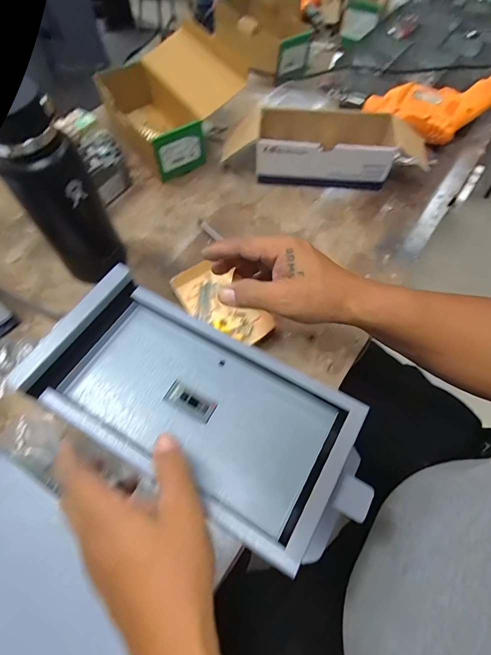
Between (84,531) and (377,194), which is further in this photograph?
(377,194)

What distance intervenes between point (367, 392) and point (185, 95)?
61.5 centimetres

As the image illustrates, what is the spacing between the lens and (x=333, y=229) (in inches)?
21.81

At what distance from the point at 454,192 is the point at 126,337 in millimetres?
597

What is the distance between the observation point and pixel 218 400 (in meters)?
0.347

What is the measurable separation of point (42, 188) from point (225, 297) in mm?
254

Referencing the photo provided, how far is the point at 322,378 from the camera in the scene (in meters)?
0.450

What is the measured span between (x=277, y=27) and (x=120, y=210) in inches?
23.26

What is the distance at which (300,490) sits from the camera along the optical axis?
29.8 cm

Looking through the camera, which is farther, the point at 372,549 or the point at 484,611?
the point at 372,549

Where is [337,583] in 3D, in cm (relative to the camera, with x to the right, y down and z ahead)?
(12.2, 33.9, 45.7)

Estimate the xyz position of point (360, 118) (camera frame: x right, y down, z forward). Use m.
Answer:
(0.191, -0.347, 0.574)

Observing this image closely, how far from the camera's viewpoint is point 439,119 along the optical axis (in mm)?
618

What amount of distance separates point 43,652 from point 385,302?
18.93 inches

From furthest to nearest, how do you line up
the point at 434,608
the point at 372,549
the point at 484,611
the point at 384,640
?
the point at 372,549 → the point at 384,640 → the point at 434,608 → the point at 484,611

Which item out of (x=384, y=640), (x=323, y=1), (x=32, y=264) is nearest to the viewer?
(x=384, y=640)

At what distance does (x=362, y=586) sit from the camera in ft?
1.094

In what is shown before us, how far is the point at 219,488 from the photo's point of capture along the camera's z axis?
300mm

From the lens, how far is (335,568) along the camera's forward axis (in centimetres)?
46.7

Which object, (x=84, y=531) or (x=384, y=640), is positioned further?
(x=384, y=640)

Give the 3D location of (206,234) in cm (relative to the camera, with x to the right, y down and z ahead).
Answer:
(-6.3, -15.0, 55.6)

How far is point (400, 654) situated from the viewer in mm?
244

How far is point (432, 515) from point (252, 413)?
179 mm
